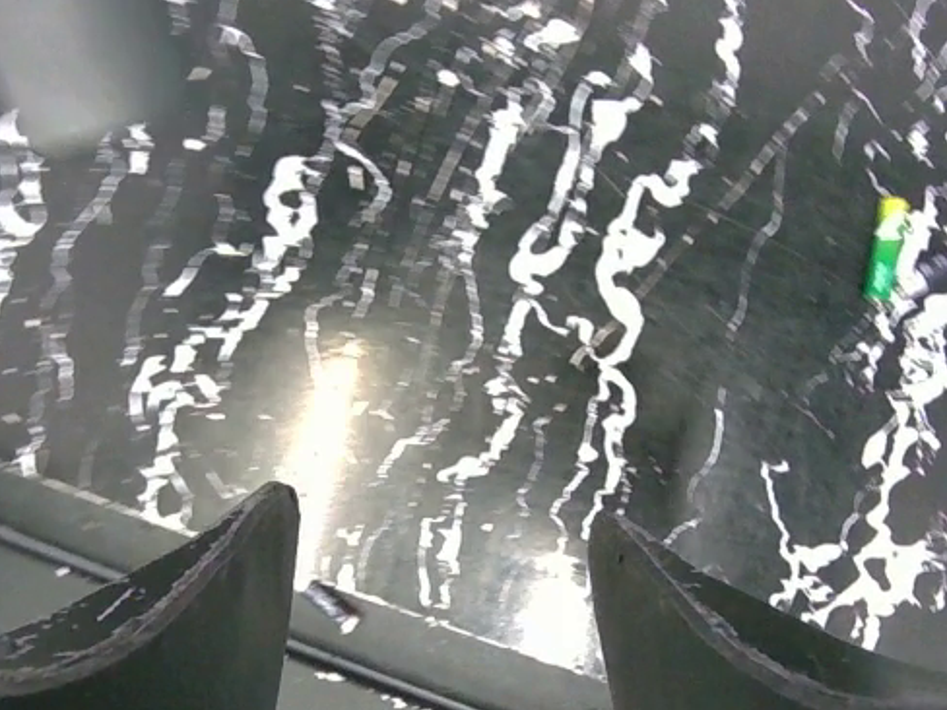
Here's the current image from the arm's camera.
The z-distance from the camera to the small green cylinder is 325 millimeters.
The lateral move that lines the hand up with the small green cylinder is 196 millimeters to the right.
